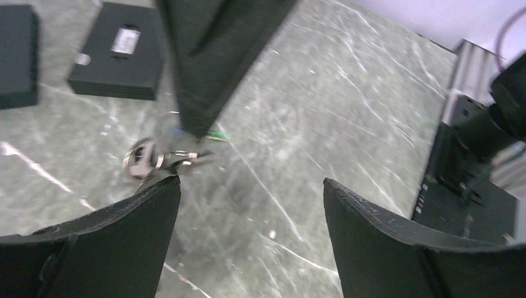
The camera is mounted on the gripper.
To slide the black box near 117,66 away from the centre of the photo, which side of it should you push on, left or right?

right

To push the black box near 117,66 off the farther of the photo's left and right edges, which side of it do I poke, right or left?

left

